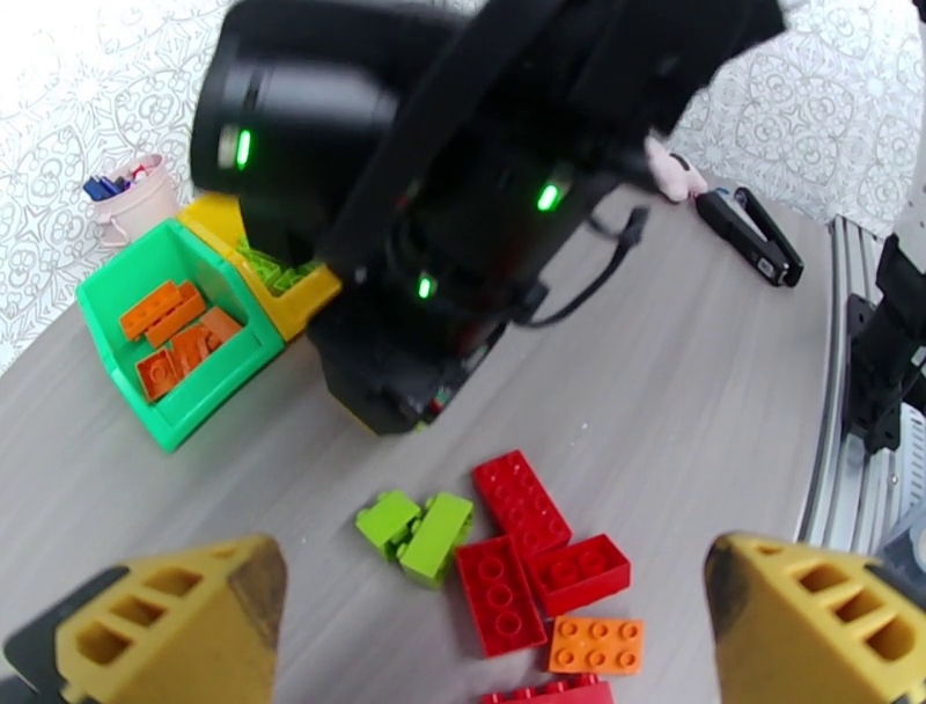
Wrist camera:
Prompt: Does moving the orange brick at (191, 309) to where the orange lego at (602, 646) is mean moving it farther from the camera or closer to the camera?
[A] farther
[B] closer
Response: [B] closer

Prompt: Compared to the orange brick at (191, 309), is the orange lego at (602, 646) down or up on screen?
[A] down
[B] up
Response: [A] down

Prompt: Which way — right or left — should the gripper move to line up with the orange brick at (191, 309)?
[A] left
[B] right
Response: [A] left

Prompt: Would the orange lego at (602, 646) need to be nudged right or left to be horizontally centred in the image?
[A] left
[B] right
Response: [A] left

